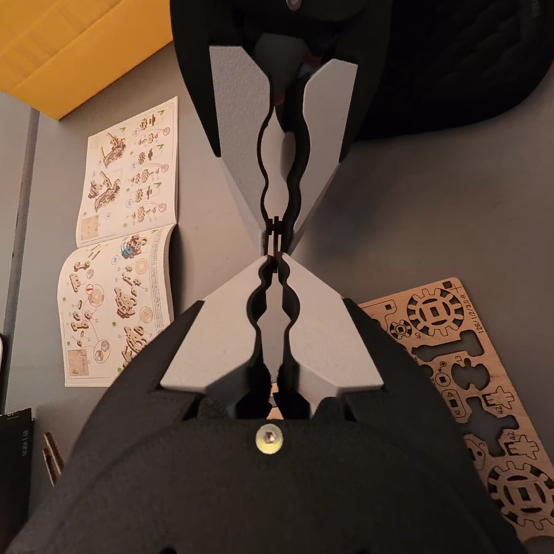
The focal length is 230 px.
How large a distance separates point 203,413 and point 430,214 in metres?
0.18

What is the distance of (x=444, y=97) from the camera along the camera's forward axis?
0.15 metres

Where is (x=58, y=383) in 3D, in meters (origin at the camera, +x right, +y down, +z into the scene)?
(-0.231, 0.113, 0.245)

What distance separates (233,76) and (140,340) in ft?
0.70

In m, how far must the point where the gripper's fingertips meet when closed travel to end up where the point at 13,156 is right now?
0.49

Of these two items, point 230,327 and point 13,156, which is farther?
point 13,156

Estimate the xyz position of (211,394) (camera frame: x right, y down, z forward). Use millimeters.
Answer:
(-18, 32, 64)

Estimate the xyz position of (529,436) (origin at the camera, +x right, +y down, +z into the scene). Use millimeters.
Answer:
(134, 84, 123)

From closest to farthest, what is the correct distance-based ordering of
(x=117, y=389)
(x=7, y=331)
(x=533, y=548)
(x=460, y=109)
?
(x=117, y=389), (x=533, y=548), (x=460, y=109), (x=7, y=331)

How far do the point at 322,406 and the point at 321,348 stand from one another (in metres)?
0.02

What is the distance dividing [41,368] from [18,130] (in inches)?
15.19

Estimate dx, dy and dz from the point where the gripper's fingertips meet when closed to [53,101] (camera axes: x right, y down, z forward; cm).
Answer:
(-29.7, -21.9, 15.6)

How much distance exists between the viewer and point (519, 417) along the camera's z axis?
0.12 m

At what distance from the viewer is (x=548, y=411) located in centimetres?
12.4

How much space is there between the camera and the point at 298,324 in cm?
8.4

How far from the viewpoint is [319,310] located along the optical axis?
9.0 centimetres

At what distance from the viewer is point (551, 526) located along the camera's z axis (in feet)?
0.38

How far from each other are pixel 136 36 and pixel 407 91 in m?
0.31

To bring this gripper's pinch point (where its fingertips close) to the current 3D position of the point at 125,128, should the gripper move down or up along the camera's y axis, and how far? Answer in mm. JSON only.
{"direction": "up", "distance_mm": 167}

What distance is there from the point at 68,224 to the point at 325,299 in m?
0.34

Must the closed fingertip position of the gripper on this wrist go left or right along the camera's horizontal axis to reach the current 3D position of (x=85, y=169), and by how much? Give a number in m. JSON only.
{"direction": "left", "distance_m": 0.243}

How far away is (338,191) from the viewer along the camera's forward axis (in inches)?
7.25

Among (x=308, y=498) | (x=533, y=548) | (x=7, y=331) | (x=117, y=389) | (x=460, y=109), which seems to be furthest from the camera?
(x=7, y=331)

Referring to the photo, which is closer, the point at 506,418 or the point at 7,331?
the point at 506,418

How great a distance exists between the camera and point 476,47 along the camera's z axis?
0.491 feet

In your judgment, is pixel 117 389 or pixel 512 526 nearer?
pixel 117 389

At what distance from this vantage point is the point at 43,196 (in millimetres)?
317
